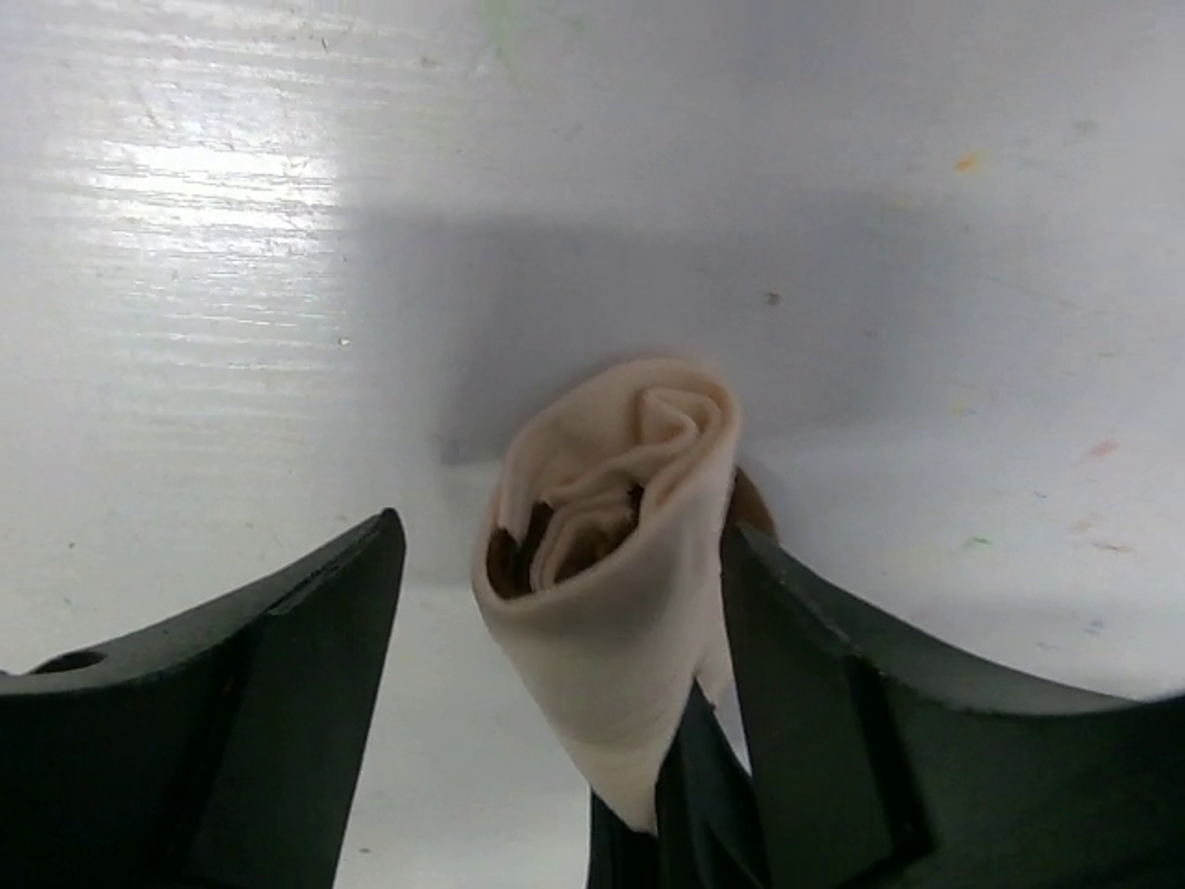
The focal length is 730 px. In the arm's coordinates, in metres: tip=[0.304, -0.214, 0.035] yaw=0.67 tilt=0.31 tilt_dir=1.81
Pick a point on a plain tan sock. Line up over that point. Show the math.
Plain tan sock: at (619, 486)
Going straight down, the gripper lands at: (561, 535)
Offset right in the picture ≈ 0.014 m
Offset up in the picture ≈ 0.006 m
Picture right, in the arm's axes = (cos(yaw), sin(yaw)) = (cos(0.67), sin(0.67)) = (0.784, 0.621)
Picture up, in the arm's axes = (-sin(yaw), cos(yaw)) = (-0.621, 0.784)
Move = offset right * picture right + offset up * picture up = 0.014 * (0.784, 0.621) + 0.006 * (-0.621, 0.784) = (0.007, 0.013) m
Goal = tip + move = (0.304, -0.214) + (0.007, 0.013) = (0.311, -0.201) m
Distance to move = sqrt(0.007^2 + 0.013^2) = 0.015 m
Lined up before the move (within 0.02 m)? 0.015 < 0.02, so yes
